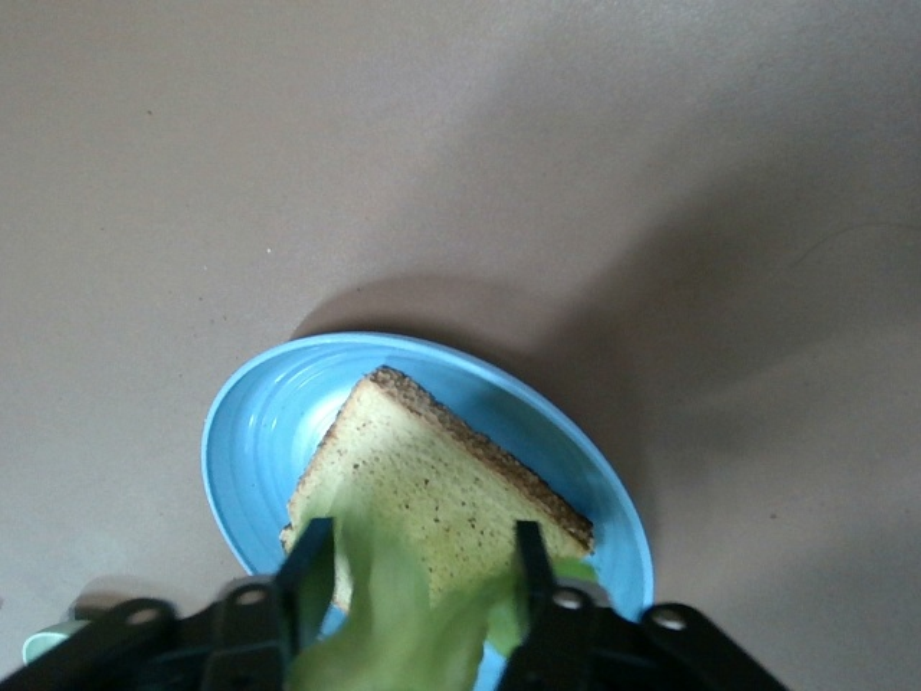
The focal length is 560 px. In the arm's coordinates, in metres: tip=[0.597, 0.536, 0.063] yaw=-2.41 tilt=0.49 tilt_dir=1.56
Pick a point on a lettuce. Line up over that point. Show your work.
Lettuce: pixel (389, 619)
Going straight down, the gripper lands at: (427, 550)
Gap right in the picture ~ -0.004 m
Gap up in the picture ~ -0.009 m
Picture right, in the arm's axes = (cos(yaw), sin(yaw)) = (cos(-2.41), sin(-2.41)) = (-0.744, -0.668)
Picture up, in the arm's axes = (-sin(yaw), cos(yaw)) = (0.668, -0.744)
Move = gap right * picture right + gap up * picture up = -0.004 * (-0.744, -0.668) + (-0.009) * (0.668, -0.744) = (-0.003, 0.009) m
Target = tip + move = (0.597, 0.536) + (-0.003, 0.009) = (0.594, 0.545) m
Distance to move = sqrt((-0.003)**2 + 0.009**2) = 0.009 m
Lined up already (within 0.02 m)? 0.009 < 0.02, so yes
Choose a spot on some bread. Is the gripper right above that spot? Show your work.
Bread: pixel (432, 482)
Going straight down, the gripper lands at: (427, 550)
Gap right in the picture ~ -0.016 m
Gap up in the picture ~ -0.015 m (measured in the arm's xy plane; from this camera angle, the point appears above the landing spot)
Picture right, in the arm's axes = (cos(yaw), sin(yaw)) = (cos(-2.41), sin(-2.41)) = (-0.744, -0.668)
Picture up, in the arm's axes = (-sin(yaw), cos(yaw)) = (0.668, -0.744)
Move = gap right * picture right + gap up * picture up = -0.016 * (-0.744, -0.668) + (-0.015) * (0.668, -0.744) = (0.002, 0.022) m
Target = tip + move = (0.597, 0.536) + (0.002, 0.022) = (0.599, 0.558) m
Distance to move = sqrt(0.002**2 + 0.022**2) = 0.022 m
Lined up (within 0.02 m)? 0.022 >= 0.02, so no
